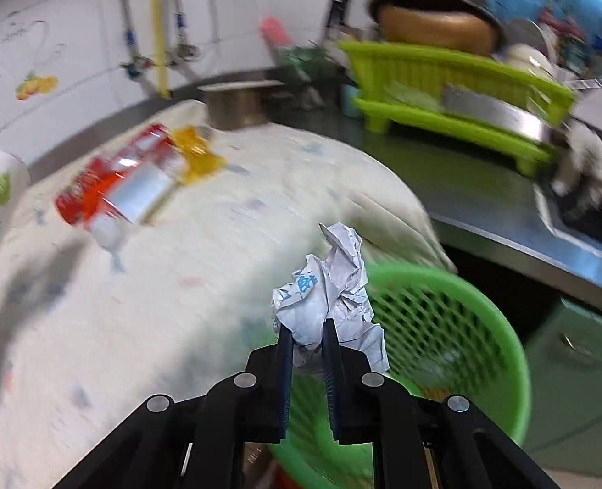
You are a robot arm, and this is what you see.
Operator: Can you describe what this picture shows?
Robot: A black gripper holds a piece of crumpled paper over a green perforated basket in a kitchen, with a cloth-covered counter and a dish rack behind.
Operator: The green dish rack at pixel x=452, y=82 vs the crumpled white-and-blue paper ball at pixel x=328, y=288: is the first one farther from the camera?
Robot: yes
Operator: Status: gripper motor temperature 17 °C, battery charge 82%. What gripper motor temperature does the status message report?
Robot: The gripper motor temperature is reported as 17 °C.
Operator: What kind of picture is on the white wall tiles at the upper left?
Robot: The tiles carry a decorative picture with yellow and orange fruit-like shapes.
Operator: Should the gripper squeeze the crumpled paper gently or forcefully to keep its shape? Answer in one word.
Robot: Gently
